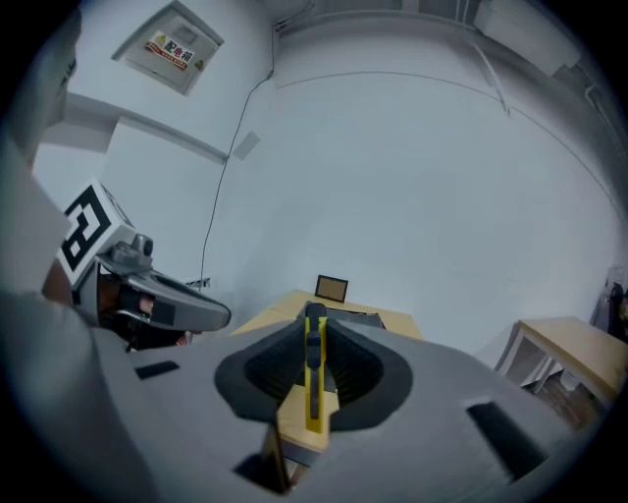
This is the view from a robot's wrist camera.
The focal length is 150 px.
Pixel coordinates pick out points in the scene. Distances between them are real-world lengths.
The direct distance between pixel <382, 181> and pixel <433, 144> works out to 13.5 in.
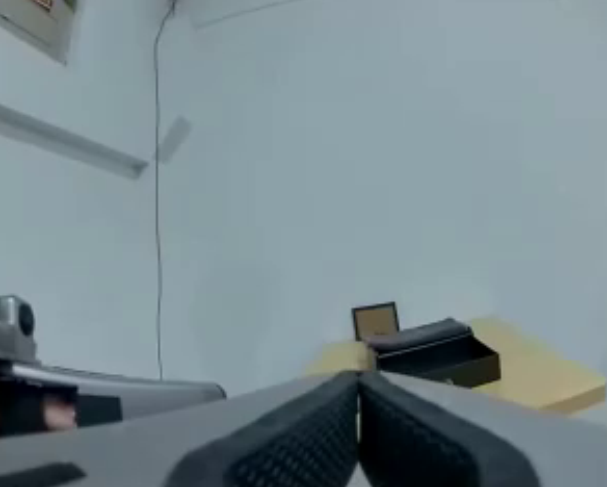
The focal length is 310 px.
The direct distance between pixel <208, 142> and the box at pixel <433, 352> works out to 41.9 in.
